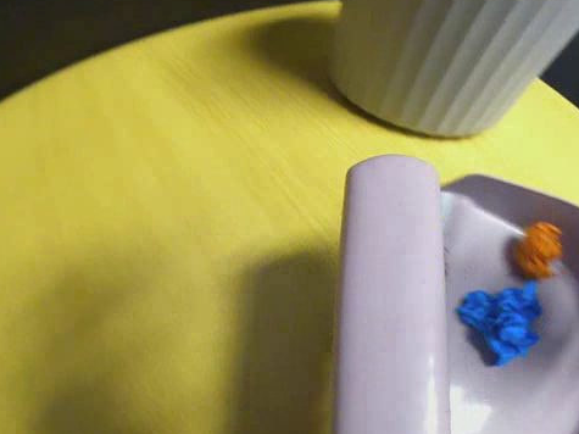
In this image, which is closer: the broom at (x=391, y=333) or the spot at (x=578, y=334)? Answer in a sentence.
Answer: That would be the broom at (x=391, y=333).
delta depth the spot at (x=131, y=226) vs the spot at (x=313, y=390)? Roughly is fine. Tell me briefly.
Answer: About 6 centimeters further away.
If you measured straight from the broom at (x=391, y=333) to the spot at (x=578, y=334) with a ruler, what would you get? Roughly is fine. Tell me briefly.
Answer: roughly 21 centimeters
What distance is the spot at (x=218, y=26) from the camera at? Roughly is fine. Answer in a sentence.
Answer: I'd estimate 44 centimeters.
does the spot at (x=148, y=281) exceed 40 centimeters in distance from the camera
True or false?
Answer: False
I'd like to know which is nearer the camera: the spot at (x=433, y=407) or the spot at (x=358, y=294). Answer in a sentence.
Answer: The spot at (x=433, y=407) sits closer.
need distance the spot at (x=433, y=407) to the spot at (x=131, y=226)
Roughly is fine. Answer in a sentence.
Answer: It comes to 24 centimeters.
